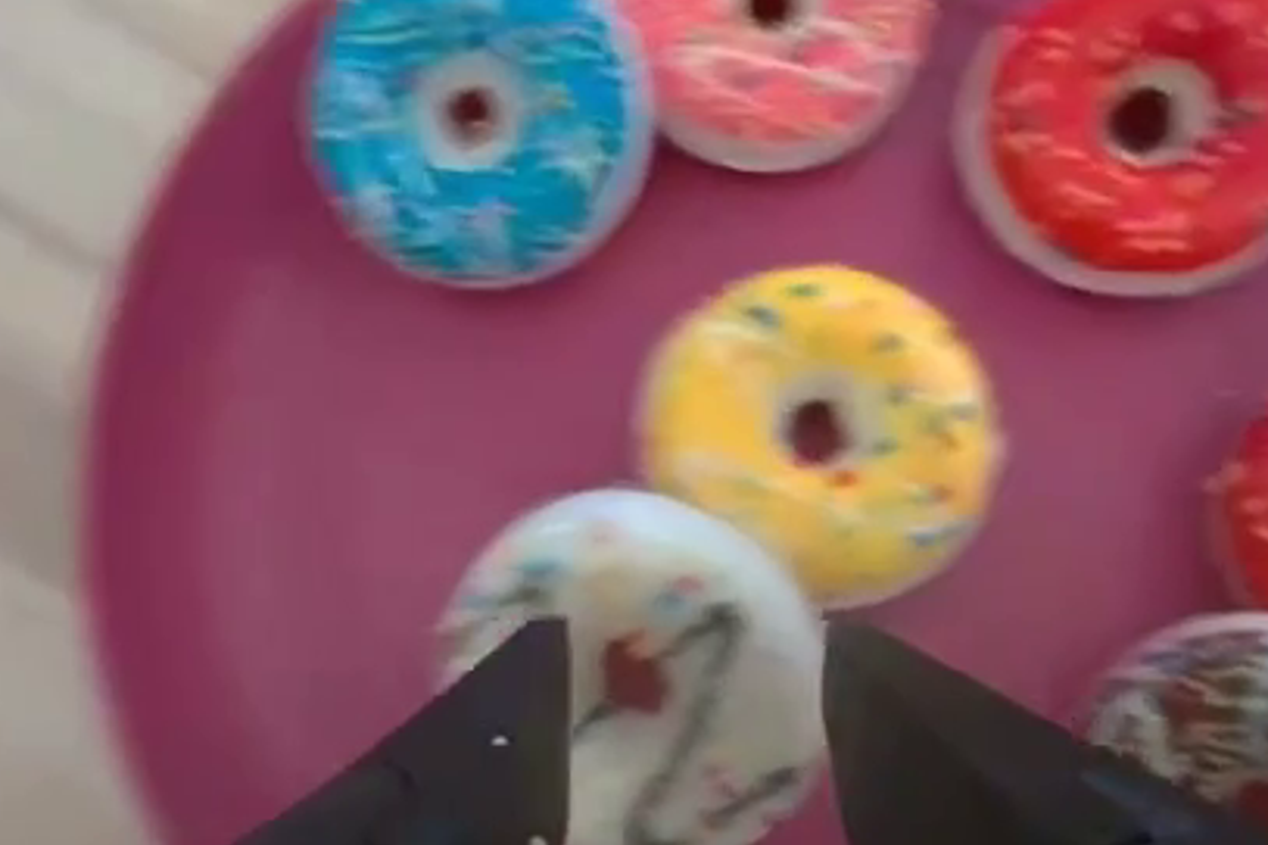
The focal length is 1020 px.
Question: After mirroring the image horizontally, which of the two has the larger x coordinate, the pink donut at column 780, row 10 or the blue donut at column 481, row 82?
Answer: the blue donut

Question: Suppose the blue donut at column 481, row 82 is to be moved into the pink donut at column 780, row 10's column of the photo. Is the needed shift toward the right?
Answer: yes

